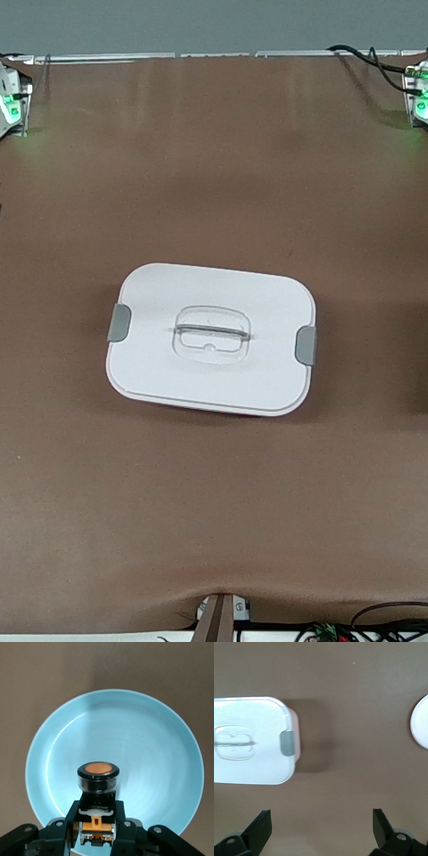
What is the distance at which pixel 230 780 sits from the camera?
1.712 ft

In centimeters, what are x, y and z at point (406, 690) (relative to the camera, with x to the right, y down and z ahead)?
(26.2, -17.9, 50.7)

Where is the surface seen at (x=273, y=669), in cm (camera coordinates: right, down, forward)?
(-15.4, -26.2, 57.8)

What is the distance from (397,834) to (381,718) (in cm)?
48.4

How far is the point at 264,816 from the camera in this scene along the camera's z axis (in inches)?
5.44

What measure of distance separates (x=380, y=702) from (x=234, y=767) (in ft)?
1.568

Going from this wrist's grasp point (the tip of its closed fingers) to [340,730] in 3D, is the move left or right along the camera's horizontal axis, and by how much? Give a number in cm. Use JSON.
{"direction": "right", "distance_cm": 6.4}

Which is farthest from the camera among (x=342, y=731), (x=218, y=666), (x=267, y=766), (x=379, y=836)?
(x=218, y=666)

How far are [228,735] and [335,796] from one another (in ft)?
1.299

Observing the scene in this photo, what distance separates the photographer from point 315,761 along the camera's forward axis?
0.617 meters

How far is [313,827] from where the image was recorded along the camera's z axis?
2.215 feet

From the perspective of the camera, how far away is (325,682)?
553 mm

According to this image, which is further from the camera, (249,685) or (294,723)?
(249,685)

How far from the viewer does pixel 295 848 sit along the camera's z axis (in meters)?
0.715

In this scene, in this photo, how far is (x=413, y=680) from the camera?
0.497 metres

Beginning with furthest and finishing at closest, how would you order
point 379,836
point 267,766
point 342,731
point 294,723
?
point 342,731, point 294,723, point 267,766, point 379,836

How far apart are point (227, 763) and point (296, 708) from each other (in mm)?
269

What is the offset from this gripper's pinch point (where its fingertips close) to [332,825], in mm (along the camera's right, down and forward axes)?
(44, 233, 492)

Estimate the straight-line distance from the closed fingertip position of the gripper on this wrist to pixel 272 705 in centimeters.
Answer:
35.0

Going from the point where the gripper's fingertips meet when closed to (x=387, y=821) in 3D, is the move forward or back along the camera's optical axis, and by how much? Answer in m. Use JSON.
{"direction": "back", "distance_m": 0.042}

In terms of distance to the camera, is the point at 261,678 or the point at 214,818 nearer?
the point at 261,678

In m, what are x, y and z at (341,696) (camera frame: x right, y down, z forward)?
(0.067, -0.167, 0.552)

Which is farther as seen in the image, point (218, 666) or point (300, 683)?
point (218, 666)

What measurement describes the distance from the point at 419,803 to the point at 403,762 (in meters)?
0.161

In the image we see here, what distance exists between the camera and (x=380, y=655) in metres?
0.502

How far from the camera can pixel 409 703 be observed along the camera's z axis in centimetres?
51.2

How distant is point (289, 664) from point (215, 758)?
0.365m
